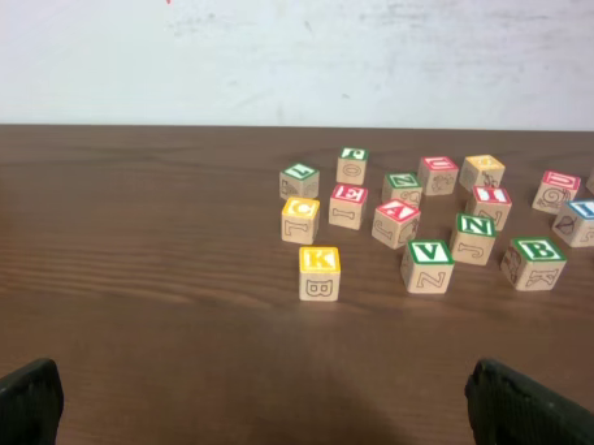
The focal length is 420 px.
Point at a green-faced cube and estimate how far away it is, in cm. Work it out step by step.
Pixel: (475, 232)
Endpoints: (469, 261), (478, 216)
Span in pixels = sqrt((478 - 469)^2 + (261 - 216)^2) = 46 px
Actual span ≈ 3.9 cm
Distance from the camera = focal length * actual span / span in pixels = 420 * 3.9 / 46 = 35.6 cm
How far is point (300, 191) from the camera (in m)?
0.428
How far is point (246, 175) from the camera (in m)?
0.497
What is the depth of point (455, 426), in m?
0.245
